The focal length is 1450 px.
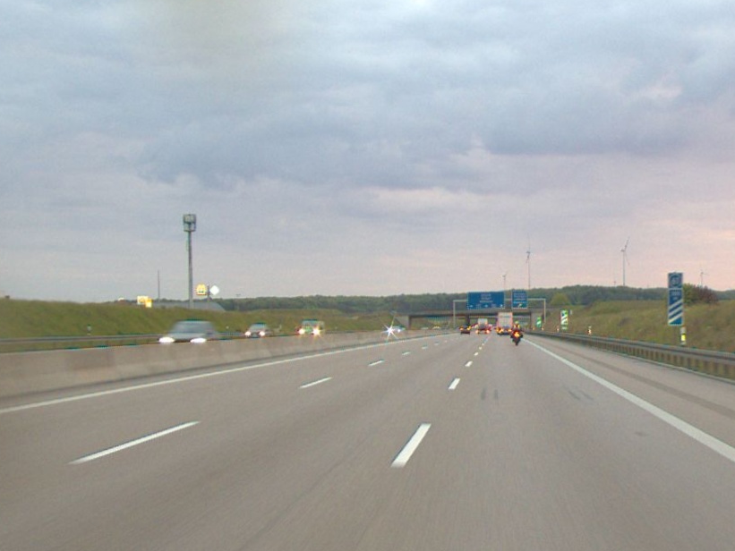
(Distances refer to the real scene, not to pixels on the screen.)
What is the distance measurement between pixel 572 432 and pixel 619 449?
2378 millimetres

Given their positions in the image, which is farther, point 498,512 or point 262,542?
point 498,512

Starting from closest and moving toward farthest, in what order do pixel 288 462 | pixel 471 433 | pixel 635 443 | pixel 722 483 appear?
pixel 722 483, pixel 288 462, pixel 635 443, pixel 471 433

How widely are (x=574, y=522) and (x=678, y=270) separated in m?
52.0

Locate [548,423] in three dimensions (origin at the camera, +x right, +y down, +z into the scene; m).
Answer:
(2.68, 2.09, 21.24)

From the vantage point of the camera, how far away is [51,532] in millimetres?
10610

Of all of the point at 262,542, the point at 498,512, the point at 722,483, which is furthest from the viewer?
the point at 722,483

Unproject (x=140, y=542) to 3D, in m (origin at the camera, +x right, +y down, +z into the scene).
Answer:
(-1.53, 1.73, 9.99)

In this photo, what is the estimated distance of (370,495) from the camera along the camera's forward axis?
40.9ft

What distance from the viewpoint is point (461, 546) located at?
9.70 metres

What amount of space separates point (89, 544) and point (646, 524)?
3987 mm

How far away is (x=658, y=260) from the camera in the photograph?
6159 centimetres

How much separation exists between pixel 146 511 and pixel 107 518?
45 centimetres

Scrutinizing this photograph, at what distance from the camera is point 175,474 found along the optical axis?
14448mm

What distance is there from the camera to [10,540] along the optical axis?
10238 millimetres

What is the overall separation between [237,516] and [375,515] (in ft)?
3.53

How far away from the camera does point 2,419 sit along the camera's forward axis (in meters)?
22.3

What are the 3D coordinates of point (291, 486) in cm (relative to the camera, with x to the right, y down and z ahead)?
(-69, 185, 1342)

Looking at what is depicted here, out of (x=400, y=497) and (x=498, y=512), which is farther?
(x=400, y=497)

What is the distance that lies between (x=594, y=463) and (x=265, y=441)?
474cm

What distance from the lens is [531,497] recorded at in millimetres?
12357

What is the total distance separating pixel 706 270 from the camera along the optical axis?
2403 inches

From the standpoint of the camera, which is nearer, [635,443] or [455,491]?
[455,491]
